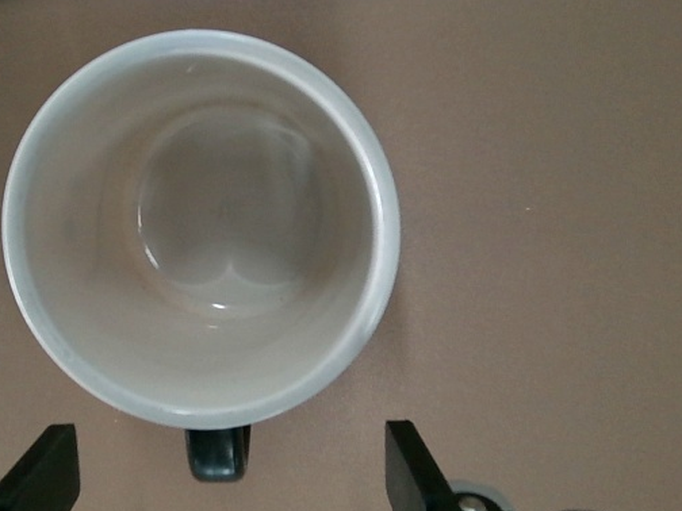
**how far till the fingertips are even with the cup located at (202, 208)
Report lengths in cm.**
5.2 cm more.

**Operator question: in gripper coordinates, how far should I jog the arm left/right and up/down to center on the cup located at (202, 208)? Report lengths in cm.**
It's 1.4 cm left and 6.6 cm up in the gripper's frame.

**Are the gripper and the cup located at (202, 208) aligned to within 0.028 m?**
No

